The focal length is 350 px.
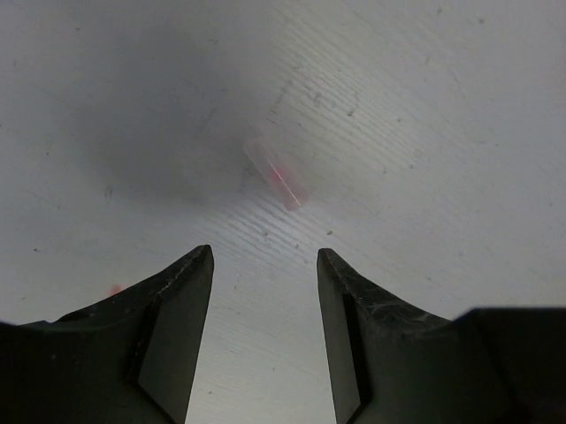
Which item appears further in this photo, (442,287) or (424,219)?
(442,287)

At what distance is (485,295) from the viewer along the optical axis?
21.7cm

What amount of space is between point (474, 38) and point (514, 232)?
11.2 centimetres

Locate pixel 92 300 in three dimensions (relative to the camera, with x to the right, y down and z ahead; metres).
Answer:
(-0.102, 0.047, 0.191)

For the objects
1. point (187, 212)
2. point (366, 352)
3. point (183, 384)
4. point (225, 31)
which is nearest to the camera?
point (366, 352)

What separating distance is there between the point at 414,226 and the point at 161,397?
154 mm

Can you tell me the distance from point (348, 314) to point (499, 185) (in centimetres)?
15.0

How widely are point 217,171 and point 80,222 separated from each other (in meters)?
0.07

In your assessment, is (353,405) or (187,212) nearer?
(353,405)

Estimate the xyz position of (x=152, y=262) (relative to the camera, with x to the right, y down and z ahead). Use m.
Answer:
(-0.066, 0.025, 0.185)

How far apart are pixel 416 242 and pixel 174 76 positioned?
0.15 m

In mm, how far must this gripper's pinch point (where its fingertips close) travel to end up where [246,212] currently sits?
35

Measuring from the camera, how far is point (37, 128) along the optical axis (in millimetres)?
151

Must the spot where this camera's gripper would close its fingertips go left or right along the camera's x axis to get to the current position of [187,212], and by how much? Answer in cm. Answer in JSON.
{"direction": "left", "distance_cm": 3.9}

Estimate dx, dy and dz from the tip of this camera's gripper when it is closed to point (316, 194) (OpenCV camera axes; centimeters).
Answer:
(2.6, -2.7, 2.8)

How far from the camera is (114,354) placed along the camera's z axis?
6.0 cm

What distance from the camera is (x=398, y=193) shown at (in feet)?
0.60

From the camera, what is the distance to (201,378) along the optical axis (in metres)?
0.22

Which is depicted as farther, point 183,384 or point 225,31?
point 225,31

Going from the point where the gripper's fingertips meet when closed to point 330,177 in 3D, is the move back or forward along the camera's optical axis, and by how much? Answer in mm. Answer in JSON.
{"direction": "forward", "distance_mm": 24}

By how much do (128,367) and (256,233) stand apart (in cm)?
12.0

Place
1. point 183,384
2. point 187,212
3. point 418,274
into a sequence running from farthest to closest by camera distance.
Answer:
1. point 418,274
2. point 187,212
3. point 183,384

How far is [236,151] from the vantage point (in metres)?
0.16

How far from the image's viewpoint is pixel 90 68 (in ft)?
0.47

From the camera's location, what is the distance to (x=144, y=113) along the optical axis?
0.15 meters

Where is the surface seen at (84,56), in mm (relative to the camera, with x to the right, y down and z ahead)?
(-79, -65, 141)

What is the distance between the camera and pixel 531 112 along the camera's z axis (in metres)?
0.17
